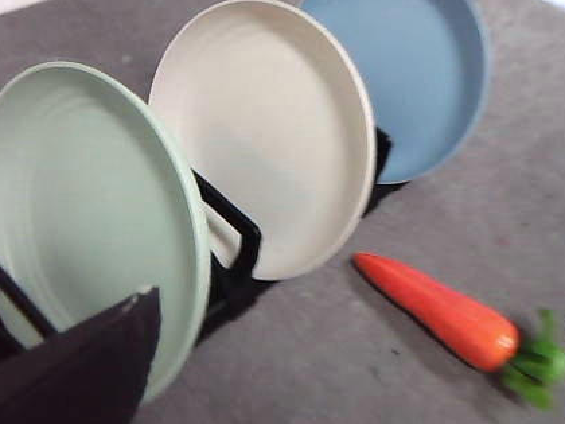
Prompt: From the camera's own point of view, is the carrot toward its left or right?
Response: right

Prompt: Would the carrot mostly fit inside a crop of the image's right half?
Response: yes

